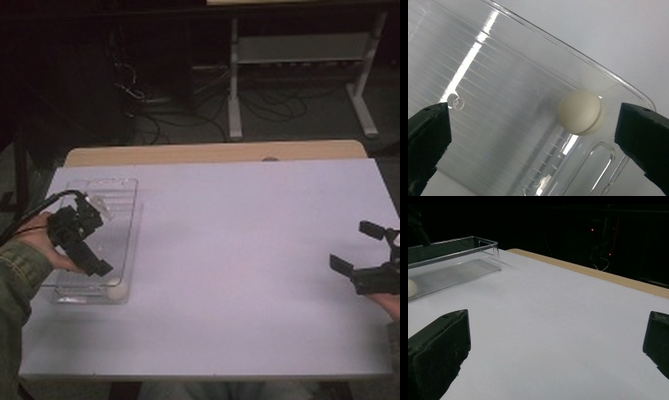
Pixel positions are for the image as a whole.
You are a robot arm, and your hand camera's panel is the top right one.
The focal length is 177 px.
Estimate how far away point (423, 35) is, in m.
0.18
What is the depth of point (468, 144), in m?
0.18
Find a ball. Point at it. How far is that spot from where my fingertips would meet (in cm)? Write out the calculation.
Where the fingertips would meet: pixel (533, 108), depth: about 11.2 cm
Ball: pixel (580, 112), depth: about 13.5 cm
Forward = object depth - fingertip depth = 13.5 - 11.2 = 2.3 cm
Right of the fingertips: about 3.8 cm
Down from the fingertips: about 0.5 cm
Total distance = sqrt(forward^2 + right^2 + down^2) = sqrt(2.3^2 + 3.8^2 + 0.5^2) = 4.5 cm
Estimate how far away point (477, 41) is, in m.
0.18
